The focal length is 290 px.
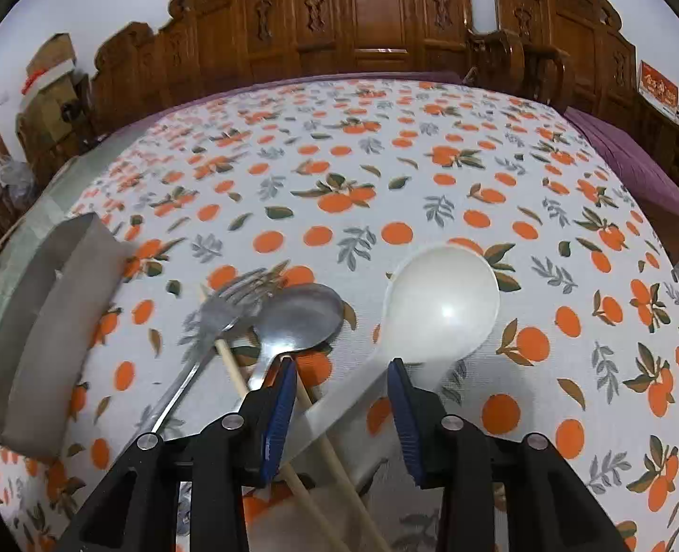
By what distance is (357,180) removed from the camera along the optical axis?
0.23 metres

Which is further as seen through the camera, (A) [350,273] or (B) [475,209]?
(B) [475,209]

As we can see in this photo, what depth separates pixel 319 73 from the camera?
94.7 centimetres

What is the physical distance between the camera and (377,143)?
0.27 meters

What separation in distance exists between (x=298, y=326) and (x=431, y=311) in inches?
2.58

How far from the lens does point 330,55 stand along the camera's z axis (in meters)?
0.90

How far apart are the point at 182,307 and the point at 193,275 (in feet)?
0.09

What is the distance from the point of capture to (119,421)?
0.12 meters

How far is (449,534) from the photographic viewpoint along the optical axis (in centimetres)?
3.7

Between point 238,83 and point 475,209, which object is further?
point 238,83

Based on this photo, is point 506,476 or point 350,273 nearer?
point 506,476

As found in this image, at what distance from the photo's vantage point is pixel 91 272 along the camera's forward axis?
164mm

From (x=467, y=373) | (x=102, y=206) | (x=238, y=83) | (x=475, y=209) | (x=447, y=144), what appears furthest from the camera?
(x=238, y=83)

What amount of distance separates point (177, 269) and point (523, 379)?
23.4 cm

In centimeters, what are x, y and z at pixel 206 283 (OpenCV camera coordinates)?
(-8.9, 0.4, 18.1)

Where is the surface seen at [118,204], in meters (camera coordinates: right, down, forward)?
(-0.283, -0.097, 0.288)

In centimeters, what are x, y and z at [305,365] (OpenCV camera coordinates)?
(-1.7, 4.4, 13.9)

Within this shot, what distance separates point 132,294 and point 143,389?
0.275 ft

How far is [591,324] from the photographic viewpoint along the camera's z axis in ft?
0.42

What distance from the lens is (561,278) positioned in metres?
0.15

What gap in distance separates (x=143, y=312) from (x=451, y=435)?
20.1 cm

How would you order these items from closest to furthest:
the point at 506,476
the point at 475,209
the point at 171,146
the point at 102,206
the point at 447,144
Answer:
1. the point at 506,476
2. the point at 475,209
3. the point at 447,144
4. the point at 102,206
5. the point at 171,146

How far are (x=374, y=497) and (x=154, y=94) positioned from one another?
175.1 cm
